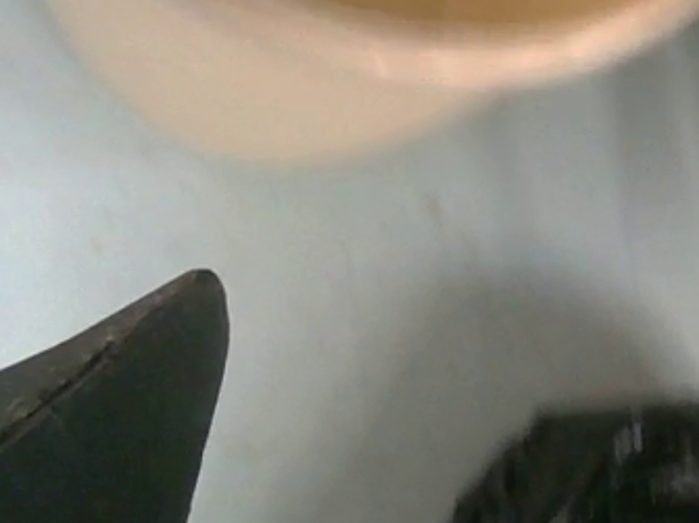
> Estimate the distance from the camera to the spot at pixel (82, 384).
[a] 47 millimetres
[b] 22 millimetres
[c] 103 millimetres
c
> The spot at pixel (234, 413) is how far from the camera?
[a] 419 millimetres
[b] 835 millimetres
a
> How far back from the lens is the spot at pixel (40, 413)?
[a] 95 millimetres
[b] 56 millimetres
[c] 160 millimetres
a
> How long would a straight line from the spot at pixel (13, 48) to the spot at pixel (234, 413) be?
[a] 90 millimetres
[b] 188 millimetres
b
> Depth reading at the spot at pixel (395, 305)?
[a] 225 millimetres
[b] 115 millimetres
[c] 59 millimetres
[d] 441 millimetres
d
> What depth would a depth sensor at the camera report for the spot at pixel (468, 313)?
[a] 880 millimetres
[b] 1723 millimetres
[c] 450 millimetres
c
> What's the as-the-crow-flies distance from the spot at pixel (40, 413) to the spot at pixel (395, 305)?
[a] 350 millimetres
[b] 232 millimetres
a
